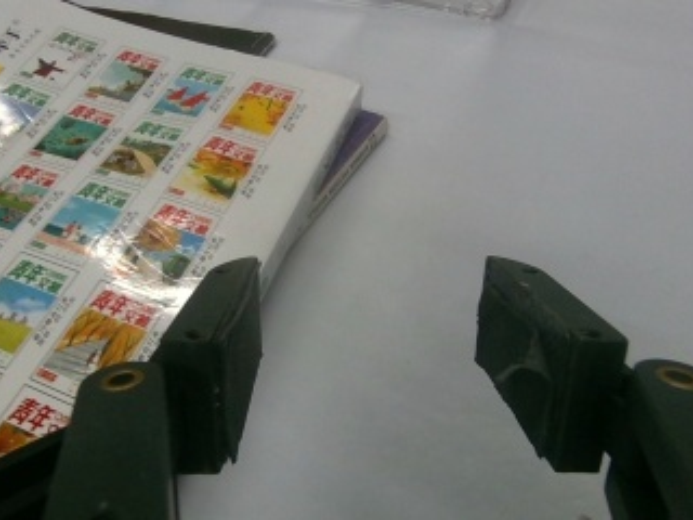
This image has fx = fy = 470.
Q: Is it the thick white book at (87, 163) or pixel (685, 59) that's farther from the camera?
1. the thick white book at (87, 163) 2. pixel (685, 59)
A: 2
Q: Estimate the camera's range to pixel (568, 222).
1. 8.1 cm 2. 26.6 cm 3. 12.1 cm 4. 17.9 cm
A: 4
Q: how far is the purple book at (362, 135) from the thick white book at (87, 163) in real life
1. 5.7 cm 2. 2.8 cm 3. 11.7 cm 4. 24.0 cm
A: 3
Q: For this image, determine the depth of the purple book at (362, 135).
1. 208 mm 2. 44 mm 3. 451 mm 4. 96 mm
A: 1
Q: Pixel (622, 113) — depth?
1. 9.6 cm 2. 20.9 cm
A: 2
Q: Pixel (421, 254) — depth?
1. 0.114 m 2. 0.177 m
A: 2
